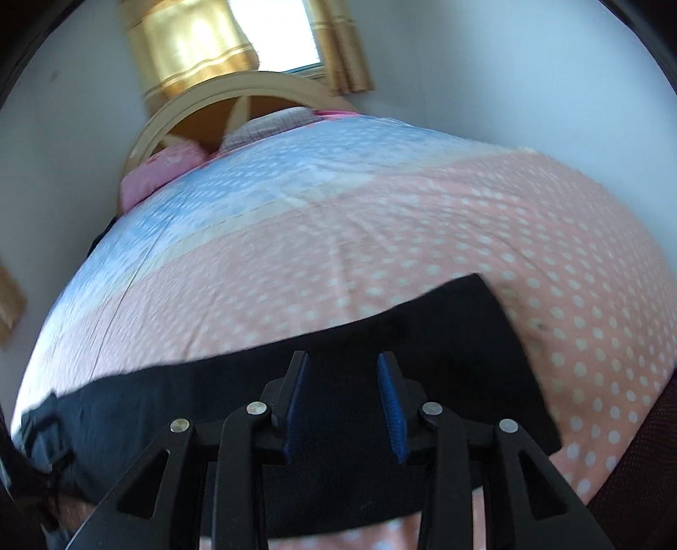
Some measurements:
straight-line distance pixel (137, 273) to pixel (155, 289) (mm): 142
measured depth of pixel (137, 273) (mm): 396
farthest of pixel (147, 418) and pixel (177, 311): pixel (177, 311)
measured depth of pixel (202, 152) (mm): 1225
